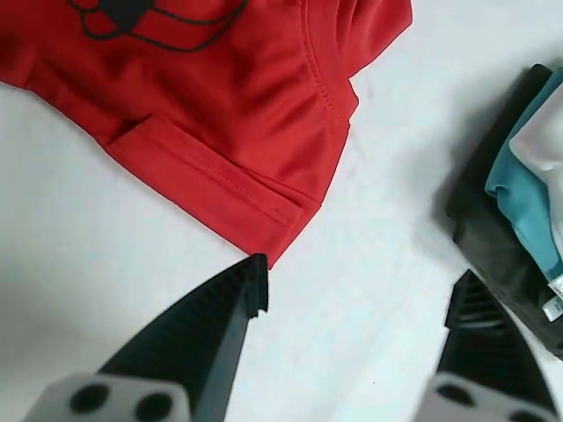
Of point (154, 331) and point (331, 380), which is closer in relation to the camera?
point (154, 331)

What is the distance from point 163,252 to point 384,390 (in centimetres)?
17.7

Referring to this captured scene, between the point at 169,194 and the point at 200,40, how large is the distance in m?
0.094

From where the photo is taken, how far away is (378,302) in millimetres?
274

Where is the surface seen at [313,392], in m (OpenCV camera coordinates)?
(0.015, 0.122, 0.267)

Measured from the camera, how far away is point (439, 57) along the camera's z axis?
28.0 centimetres

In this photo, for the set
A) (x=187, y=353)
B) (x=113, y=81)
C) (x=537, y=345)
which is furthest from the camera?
(x=537, y=345)

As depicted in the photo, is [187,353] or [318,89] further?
[318,89]

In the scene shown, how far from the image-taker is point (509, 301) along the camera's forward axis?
279 millimetres

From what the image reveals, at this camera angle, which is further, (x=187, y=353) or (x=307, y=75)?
(x=307, y=75)

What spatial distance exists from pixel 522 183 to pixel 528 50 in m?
0.122

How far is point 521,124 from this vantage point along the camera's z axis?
263 mm

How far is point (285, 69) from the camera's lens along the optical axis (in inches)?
9.40

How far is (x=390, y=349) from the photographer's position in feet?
0.905

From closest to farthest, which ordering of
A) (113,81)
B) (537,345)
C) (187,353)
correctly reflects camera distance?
1. (187,353)
2. (113,81)
3. (537,345)

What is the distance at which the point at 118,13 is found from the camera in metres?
0.231

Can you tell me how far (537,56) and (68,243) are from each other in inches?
13.70

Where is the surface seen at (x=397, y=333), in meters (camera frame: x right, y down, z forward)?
(0.074, 0.085, 0.277)

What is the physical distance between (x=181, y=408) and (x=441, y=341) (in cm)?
25.2

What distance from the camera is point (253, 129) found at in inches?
9.38

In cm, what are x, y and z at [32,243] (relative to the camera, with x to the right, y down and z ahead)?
(-15.3, 1.9, 23.6)

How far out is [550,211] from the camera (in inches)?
9.20
